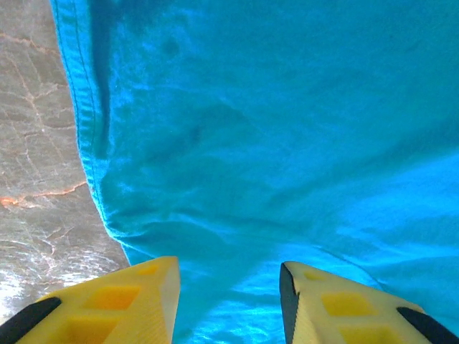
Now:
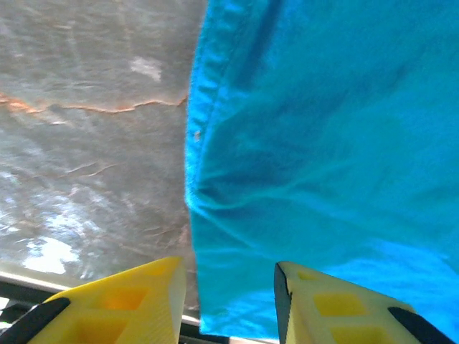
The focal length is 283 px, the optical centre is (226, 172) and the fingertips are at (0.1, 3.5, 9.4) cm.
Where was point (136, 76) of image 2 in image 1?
[70, 171]
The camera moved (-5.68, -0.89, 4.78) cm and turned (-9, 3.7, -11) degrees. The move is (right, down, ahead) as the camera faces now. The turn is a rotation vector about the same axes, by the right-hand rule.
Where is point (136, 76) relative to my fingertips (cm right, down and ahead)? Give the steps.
Match in image 1: (70, 171)
Lens distortion: small
Corrected for the turn = (70, 171) rotated by (9, -3.7, 11) degrees = (49, 92)
Parallax in x = 49 - 136 = -87 px
Pixels from centre = 49 - 226 = -177 px
Depth = (focal length * move right - pixels from centre * move ahead) / parallax = (283 * (-5.68) - (-177) * 4.78) / (-87) = (-1607.44 - (-846.06)) / (-87) = -761.38 / (-87) = 8.8 cm
Right of the camera = (x - centre x) * depth / focal length = (136 - 226) * 8.8 / 283 = -2.8 cm
Down from the camera = (y - centre y) * depth / focal length = (76 - 172) * 8.8 / 283 = -3.0 cm
Offset = (right, down, depth) - fingertips = (-2.8, -3.0, 8.8) - (0.1, 3.5, 9.4) = (-2.9, -6.5, -0.6) cm
Is that point where the fingertips would close? no
